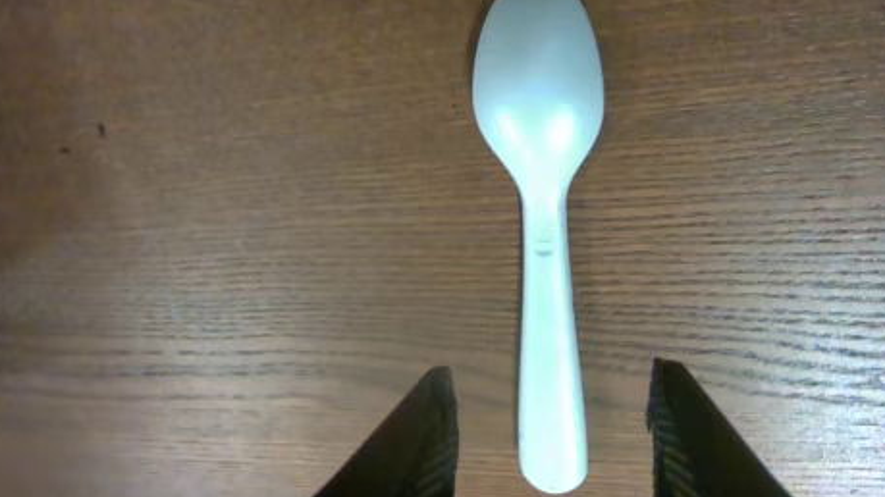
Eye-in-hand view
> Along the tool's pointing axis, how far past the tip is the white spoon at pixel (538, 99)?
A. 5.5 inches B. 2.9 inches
B
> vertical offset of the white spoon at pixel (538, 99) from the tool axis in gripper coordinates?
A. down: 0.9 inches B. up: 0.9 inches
B
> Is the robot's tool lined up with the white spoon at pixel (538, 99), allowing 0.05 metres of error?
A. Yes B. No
A
